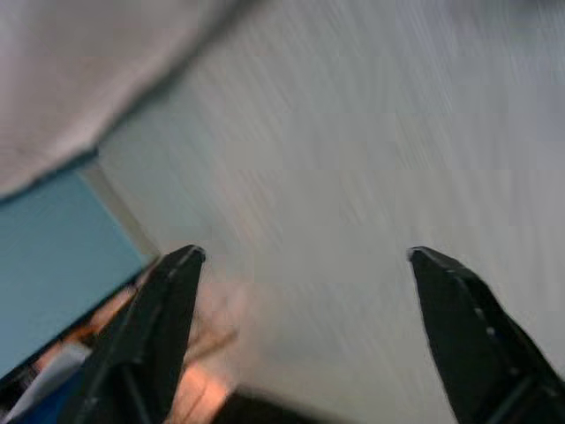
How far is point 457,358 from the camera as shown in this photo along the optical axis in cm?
8.2

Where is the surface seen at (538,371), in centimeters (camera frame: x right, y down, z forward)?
(4.7, 2.9, 6.7)

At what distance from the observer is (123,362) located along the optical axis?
64 mm

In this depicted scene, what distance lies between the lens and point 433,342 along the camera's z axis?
0.318ft

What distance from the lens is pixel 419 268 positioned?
110 millimetres

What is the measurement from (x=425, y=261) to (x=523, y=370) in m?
0.042

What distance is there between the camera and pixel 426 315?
0.102m

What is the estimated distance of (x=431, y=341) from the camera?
3.88 inches

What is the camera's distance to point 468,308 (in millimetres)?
79

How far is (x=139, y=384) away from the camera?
0.066m

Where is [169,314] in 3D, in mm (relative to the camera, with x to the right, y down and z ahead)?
(-25, 22, 80)

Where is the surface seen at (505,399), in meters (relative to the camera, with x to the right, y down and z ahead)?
(0.041, 0.035, 0.067)

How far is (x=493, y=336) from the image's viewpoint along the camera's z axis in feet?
0.237
